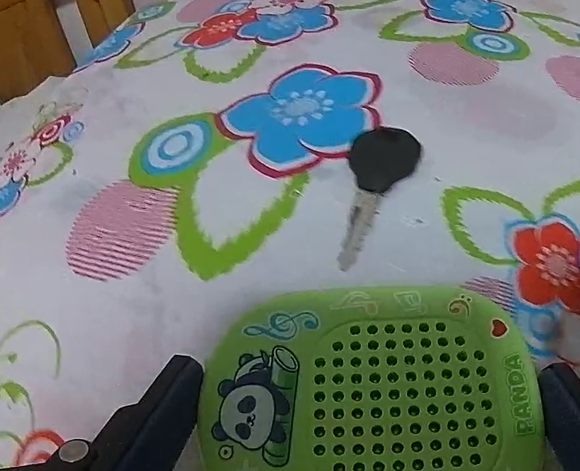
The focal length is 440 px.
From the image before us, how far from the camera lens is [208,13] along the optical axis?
0.339m

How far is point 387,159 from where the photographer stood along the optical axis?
0.178 meters

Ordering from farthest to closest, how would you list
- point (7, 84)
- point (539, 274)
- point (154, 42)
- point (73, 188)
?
point (7, 84), point (154, 42), point (73, 188), point (539, 274)

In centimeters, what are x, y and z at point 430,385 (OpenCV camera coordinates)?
(3.5, 3.9, 10.3)

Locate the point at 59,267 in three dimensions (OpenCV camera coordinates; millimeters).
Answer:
(-104, 13, 175)

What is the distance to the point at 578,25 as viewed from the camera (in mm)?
254

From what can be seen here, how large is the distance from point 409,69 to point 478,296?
15.8 cm

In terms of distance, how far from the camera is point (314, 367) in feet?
0.364

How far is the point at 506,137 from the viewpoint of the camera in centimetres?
17.9

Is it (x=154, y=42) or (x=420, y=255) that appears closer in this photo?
(x=420, y=255)

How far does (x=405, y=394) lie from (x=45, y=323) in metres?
0.142

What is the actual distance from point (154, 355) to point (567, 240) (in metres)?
0.155

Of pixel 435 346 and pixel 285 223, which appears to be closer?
pixel 435 346

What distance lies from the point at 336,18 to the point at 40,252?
0.245 meters

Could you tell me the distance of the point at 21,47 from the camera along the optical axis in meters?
0.652

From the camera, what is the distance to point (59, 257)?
0.588 feet

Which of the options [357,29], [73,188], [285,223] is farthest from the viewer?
[357,29]

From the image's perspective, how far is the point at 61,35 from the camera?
0.655 meters

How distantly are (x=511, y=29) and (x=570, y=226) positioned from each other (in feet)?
0.610

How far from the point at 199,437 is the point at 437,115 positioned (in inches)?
6.80

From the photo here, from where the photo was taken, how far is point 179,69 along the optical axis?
0.272m

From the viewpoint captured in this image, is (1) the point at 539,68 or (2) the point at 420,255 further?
(1) the point at 539,68

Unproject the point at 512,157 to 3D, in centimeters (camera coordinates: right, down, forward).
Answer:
(9.6, -3.5, 17.1)
